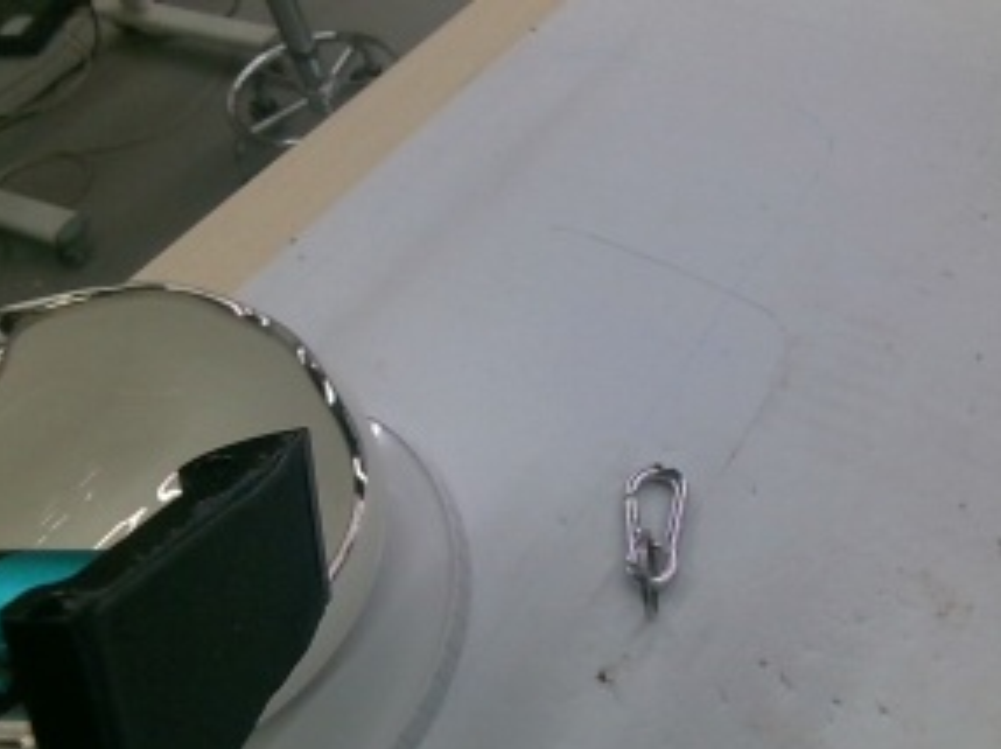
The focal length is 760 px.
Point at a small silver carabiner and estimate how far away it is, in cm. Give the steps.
Location: (652, 565)
Edges: (642, 599), (659, 463)
Apparent size = √((659 - 642)² + (599 - 463)²) = 137 px
Actual size ≈ 5.1 cm
Distance = focal length · actual size / apparent size = 760 · 5.1 / 137 = 28.3 cm
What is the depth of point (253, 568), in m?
0.073
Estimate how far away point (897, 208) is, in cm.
35.8
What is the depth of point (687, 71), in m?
0.426
